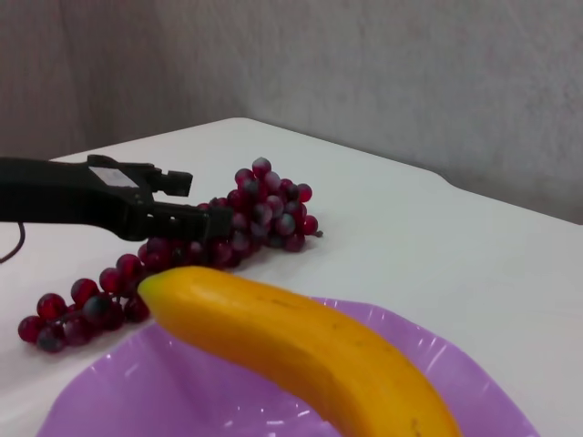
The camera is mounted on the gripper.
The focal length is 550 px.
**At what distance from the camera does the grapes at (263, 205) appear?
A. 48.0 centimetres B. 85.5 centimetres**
A

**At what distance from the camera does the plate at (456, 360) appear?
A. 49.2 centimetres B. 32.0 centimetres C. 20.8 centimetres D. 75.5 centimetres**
B

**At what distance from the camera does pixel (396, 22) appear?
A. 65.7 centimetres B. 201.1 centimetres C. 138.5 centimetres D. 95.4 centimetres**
A

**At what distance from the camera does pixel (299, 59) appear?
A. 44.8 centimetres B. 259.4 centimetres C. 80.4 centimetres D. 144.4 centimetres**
C

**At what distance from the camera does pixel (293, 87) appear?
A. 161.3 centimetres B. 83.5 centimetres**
B

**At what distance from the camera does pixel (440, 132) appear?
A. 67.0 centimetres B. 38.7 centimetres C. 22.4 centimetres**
A

